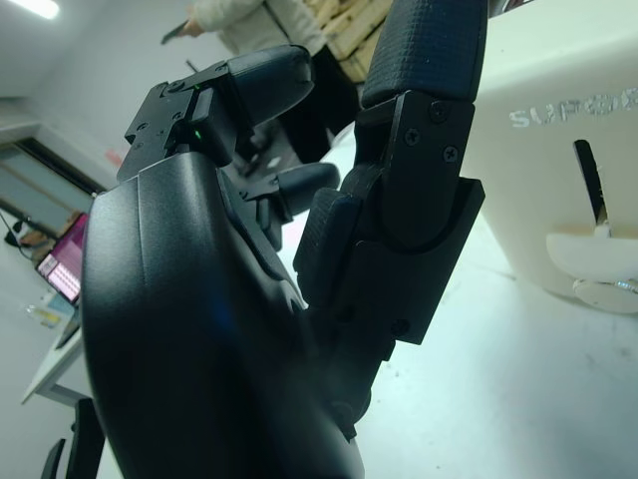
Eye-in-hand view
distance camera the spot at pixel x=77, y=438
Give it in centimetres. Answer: 71.4
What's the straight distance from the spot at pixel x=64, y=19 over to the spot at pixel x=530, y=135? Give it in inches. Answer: 146.0
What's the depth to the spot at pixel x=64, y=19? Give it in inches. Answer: 97.5
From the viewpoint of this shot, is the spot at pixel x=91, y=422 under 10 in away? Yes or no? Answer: No
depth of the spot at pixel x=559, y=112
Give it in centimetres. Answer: 8.7
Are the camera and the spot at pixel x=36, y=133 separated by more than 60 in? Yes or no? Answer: Yes
